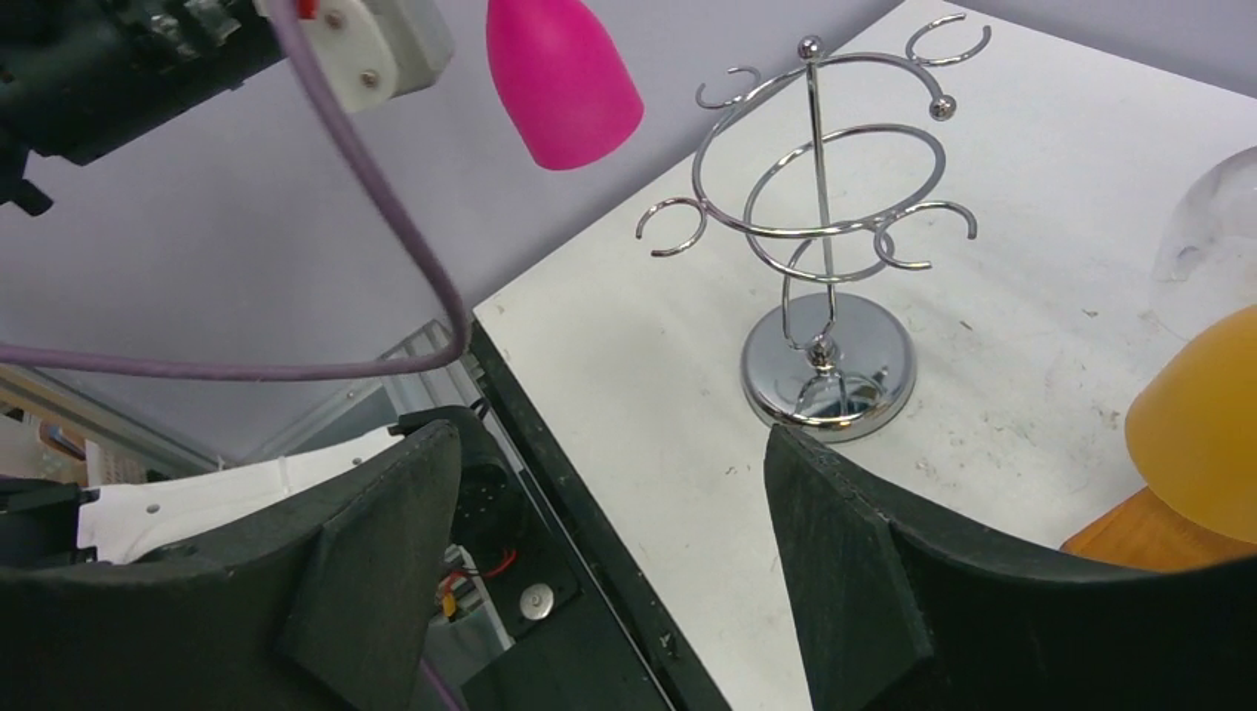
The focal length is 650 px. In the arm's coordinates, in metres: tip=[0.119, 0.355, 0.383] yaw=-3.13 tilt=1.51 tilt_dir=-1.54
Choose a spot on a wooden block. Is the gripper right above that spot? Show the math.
Wooden block: at (1140, 536)
Where the gripper would land: (801, 691)
Error right in the picture ≈ 0.228 m
Error up in the picture ≈ 0.072 m
Picture right, in the arm's axes = (cos(yaw), sin(yaw)) = (cos(-3.13), sin(-3.13)) = (-1.000, -0.012)
Picture up, in the arm's axes = (-sin(yaw), cos(yaw)) = (0.012, -1.000)
Move = error right * picture right + error up * picture up = 0.228 * (-1.000, -0.012) + 0.072 * (0.012, -1.000) = (-0.227, -0.075) m
Goal = tip + move = (0.119, 0.355) + (-0.227, -0.075) = (-0.108, 0.280) m
Distance to move = sqrt((-0.227)^2 + (-0.075)^2) = 0.239 m
Lined up (within 0.02 m)? 0.239 >= 0.02, so no
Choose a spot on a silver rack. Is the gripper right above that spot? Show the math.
Silver rack: at (826, 381)
Where the gripper would land: (801, 691)
Error right in the picture ≈ 0.060 m
Error up in the picture ≈ 0.230 m
Picture right, in the arm's axes = (cos(yaw), sin(yaw)) = (cos(-3.13), sin(-3.13)) = (-1.000, -0.012)
Picture up, in the arm's axes = (-sin(yaw), cos(yaw)) = (0.012, -1.000)
Move = error right * picture right + error up * picture up = 0.060 * (-1.000, -0.012) + 0.230 * (0.012, -1.000) = (-0.057, -0.231) m
Goal = tip + move = (0.119, 0.355) + (-0.057, -0.231) = (0.062, 0.124) m
Distance to move = sqrt((-0.057)^2 + (-0.231)^2) = 0.238 m
Lined up (within 0.02 m)? 0.238 >= 0.02, so no
